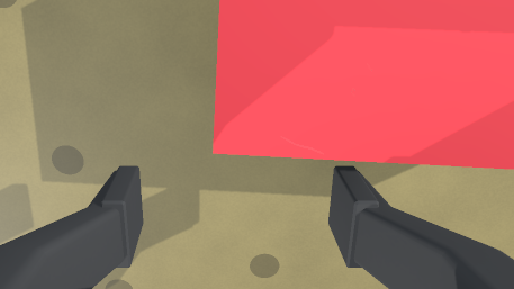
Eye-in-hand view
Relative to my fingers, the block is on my right.
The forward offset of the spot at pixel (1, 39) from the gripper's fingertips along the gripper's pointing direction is 4 cm.
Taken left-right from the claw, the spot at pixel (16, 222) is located 8 cm to the left.
